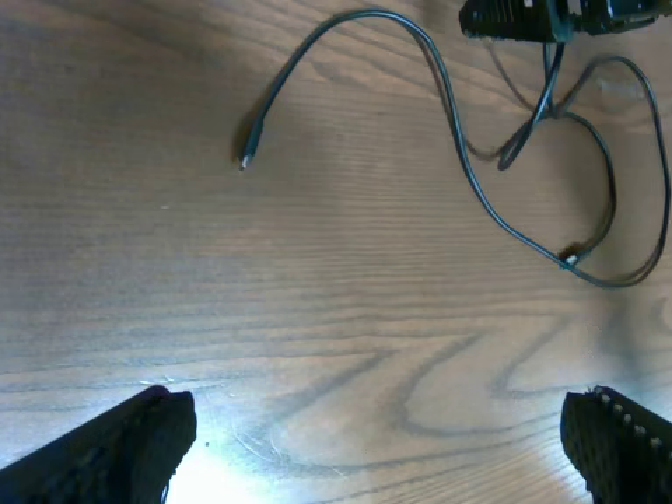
Operator: How far away does pixel (79,310) sit from the point where this was shot?
Robot: 23.4 cm
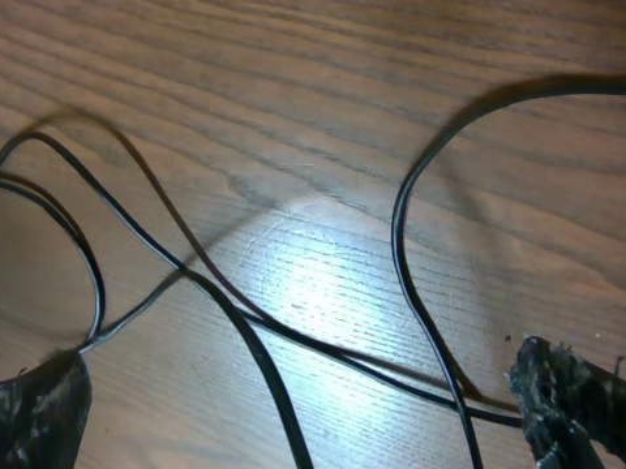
Operator: How far away does pixel (185,168) sit from the point where this was shot?
Robot: 22.3 cm
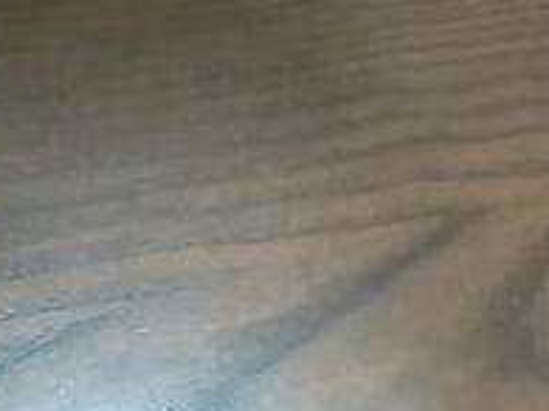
Operator: How far away does pixel (114,74) sit from the point where this was shot?
Robot: 24.8 cm
